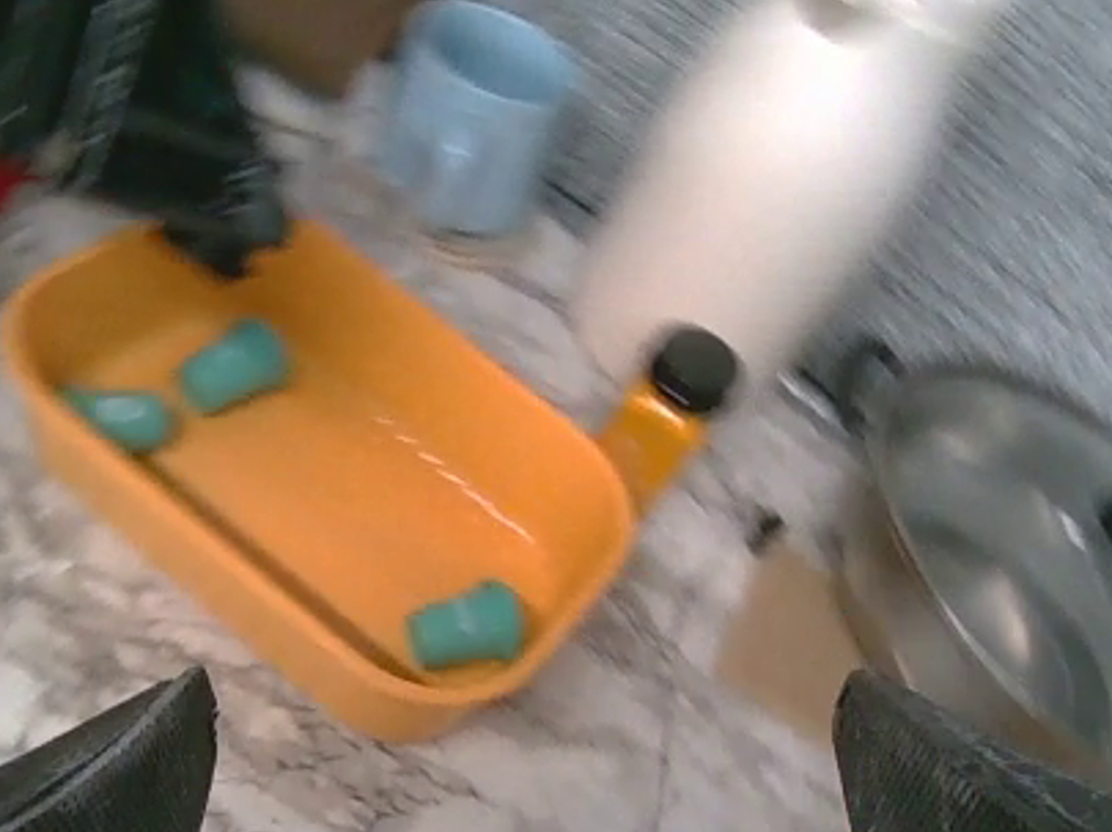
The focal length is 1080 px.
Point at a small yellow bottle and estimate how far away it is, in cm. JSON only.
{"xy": [660, 426], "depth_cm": 47.2}
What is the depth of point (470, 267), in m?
0.609
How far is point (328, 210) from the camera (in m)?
0.591
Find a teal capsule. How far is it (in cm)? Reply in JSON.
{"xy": [245, 363], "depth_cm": 46.9}
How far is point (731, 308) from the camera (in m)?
0.538
